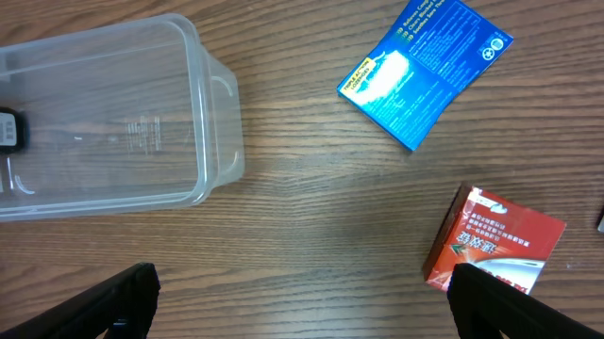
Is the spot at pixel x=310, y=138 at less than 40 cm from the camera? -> yes
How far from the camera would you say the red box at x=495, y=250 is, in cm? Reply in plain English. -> The estimated depth of the red box at x=495, y=250 from the camera is 22.9 cm.
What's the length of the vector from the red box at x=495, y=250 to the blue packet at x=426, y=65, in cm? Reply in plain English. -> The real-world distance between the red box at x=495, y=250 and the blue packet at x=426, y=65 is approximately 15.0 cm.
